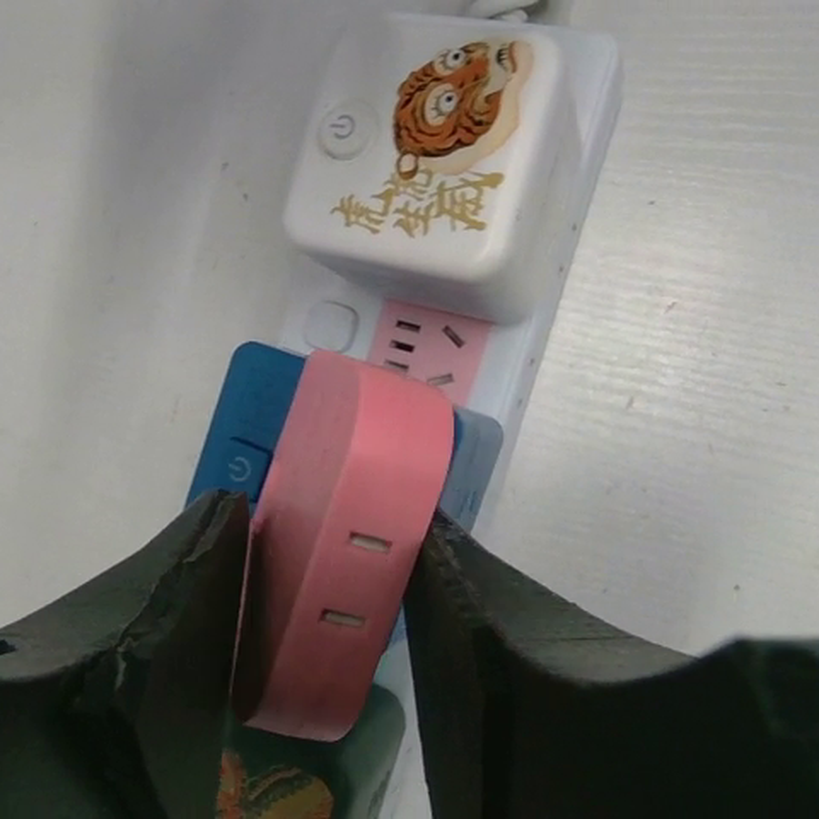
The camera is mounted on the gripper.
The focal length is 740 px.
Would the fingertips stop short of the long white power strip at 517,354 with the gripper advancing 200 mm?
no
Which way must the blue cube adaptor at 229,435 move to reach the long white power strip at 517,354, left or right?
right
